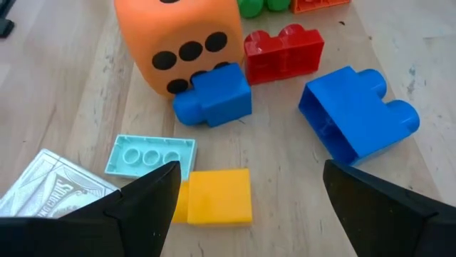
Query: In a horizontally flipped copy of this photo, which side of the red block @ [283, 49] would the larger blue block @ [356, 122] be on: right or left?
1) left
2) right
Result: 1) left
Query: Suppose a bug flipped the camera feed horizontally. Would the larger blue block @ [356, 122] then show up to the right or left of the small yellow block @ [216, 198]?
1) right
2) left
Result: 2) left
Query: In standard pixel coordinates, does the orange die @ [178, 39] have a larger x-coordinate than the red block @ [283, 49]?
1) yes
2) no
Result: 2) no
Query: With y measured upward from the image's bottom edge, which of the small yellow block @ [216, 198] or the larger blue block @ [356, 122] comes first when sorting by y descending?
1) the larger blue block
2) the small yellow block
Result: 1) the larger blue block
